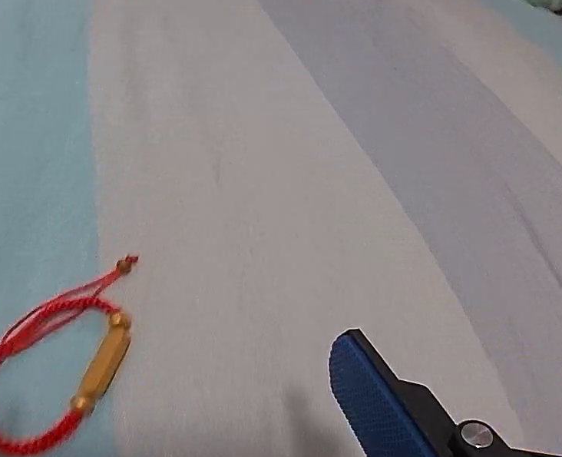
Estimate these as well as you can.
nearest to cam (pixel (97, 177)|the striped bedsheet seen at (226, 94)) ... Pixel (97, 177).
